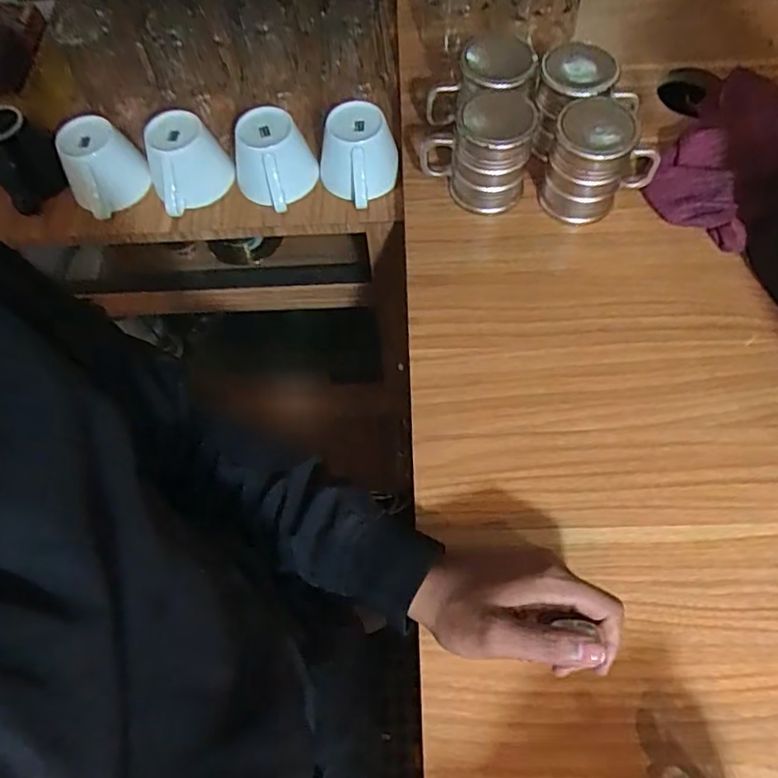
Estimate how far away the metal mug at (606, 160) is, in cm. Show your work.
Edges: (597, 95), (597, 221)
Real size ≈ 11.8 cm
Size in pixels = 221 − 95 = 126 px
Focal length ≈ 590 px
Distance from the camera = focal length × real size / size in pixels = 590 × 11.8 / 126 = 55.3 cm
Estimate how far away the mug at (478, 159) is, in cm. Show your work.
Edges: (482, 90), (482, 214)
Real size ≈ 11.9 cm
Size in pixels = 214 − 90 = 124 px
Distance from the camera = focal length × real size / size in pixels = 590 × 11.9 / 124 = 56.6 cm
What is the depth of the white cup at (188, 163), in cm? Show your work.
Edges: (168, 110), (206, 207)
Real size ≈ 11.0 cm
Size in pixels = √((206 − 168)² + (207 − 110)²) = 104 px
Distance from the camera = focal length × real size / size in pixels = 590 × 11.0 / 104 = 62.4 cm
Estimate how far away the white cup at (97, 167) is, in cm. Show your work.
Edges: (76, 117), (125, 210)
Real size ≈ 11.2 cm
Size in pixels = √((125 − 76)² + (210 − 117)²) = 105 px
Distance from the camera = focal length × real size / size in pixels = 590 × 11.2 / 105 = 62.9 cm
